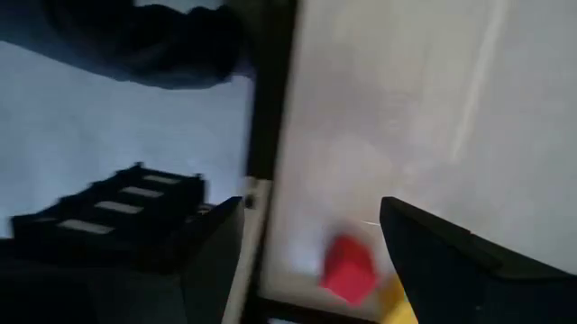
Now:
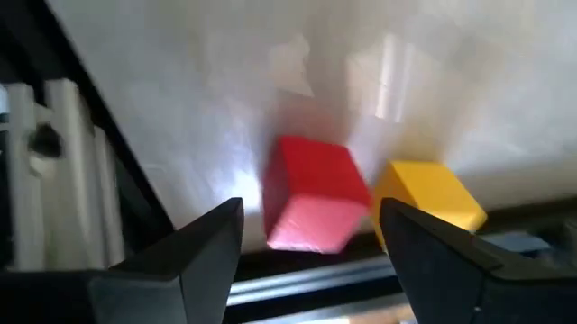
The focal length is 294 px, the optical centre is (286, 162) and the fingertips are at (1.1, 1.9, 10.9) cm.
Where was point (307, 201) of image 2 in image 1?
[349, 265]
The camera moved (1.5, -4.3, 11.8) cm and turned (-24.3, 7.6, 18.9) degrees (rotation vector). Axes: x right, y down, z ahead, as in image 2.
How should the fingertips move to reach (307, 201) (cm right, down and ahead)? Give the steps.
Same point in image 1: (349, 265)
Lens distortion: small
Without the rotation = (349, 265) rotated by (24.3, -7.6, -18.9) degrees = (316, 120)
Shift in y = 120 - 201 = -81 px
Pixels from centre = 120 - 162 = -42 px
Depth = (focal length * move down - pixels from centre * move ahead) / shift = (294 * (-4.3) - (-42) * 11.8) / (-81) = (-1264.2 - (-495.6)) / (-81) = -768.6 / (-81) = 9.5 cm
Right of the camera = (x - centre x) * depth / focal length = (307 - 286) * 9.5 / 294 = 0.7 cm
Down from the camera = (y - centre y) * depth / focal length = (201 - 162) * 9.5 / 294 = 1.3 cm
From the fingertips = (right, down, depth) - fingertips = (0.7, 1.3, 9.5) - (1.1, 1.9, 10.9) = (-0.4, -0.6, -1.4) cm
Is that point where the fingertips would close? maybe
